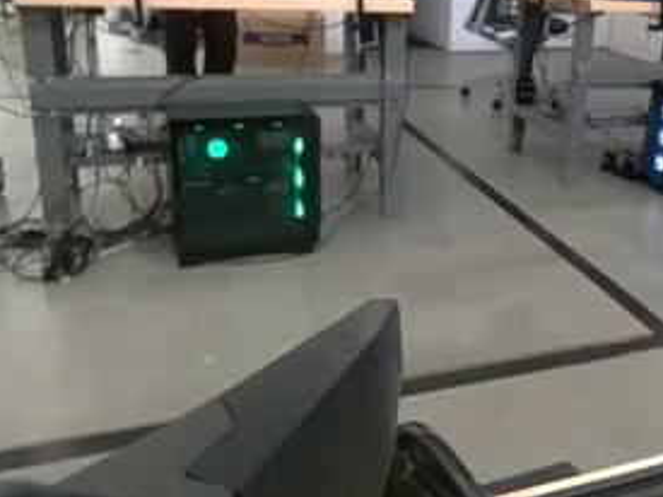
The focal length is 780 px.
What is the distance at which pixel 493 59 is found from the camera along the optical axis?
18.375 ft

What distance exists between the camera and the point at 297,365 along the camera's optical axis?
8.6 cm

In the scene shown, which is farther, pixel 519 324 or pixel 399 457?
pixel 519 324

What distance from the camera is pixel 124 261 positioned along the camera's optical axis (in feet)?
9.030

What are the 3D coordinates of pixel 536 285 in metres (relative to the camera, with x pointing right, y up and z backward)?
(0.664, -0.124, -2.478)

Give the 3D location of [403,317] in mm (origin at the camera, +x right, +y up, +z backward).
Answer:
(220, -202, -2335)

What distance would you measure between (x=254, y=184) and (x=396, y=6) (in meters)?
0.758

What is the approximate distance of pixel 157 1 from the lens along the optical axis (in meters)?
2.380

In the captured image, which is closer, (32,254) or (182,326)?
(182,326)

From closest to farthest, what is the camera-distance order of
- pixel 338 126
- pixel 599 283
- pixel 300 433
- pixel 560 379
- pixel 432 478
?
1. pixel 300 433
2. pixel 432 478
3. pixel 560 379
4. pixel 599 283
5. pixel 338 126

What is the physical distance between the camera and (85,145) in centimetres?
284.7

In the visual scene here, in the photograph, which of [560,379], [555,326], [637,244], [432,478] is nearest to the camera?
[432,478]

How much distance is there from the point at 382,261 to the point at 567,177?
114.1 centimetres

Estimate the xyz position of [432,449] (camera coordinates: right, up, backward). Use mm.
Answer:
(44, -86, -339)

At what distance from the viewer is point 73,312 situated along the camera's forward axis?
2.447 meters

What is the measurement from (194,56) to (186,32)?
90 mm

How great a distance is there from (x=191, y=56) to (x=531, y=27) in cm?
149.5

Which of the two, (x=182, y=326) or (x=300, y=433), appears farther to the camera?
(x=182, y=326)

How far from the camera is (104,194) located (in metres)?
3.075

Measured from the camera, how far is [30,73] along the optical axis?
2.614 metres

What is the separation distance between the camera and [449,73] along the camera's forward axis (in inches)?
207.61

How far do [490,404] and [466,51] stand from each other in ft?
14.463

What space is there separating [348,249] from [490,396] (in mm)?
998
